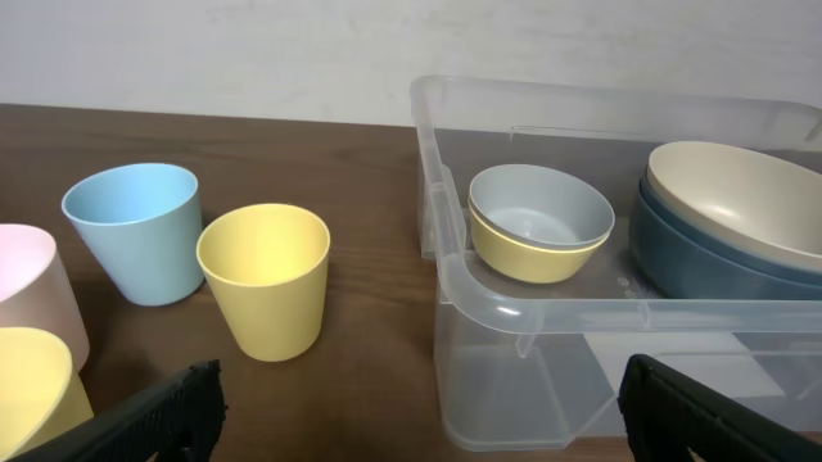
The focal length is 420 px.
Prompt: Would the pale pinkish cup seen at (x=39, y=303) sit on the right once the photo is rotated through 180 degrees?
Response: yes

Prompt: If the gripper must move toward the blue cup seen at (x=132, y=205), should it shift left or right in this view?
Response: left

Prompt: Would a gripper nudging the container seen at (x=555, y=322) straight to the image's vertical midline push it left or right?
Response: left

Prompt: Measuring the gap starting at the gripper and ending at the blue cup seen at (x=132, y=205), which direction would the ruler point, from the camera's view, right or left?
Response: left

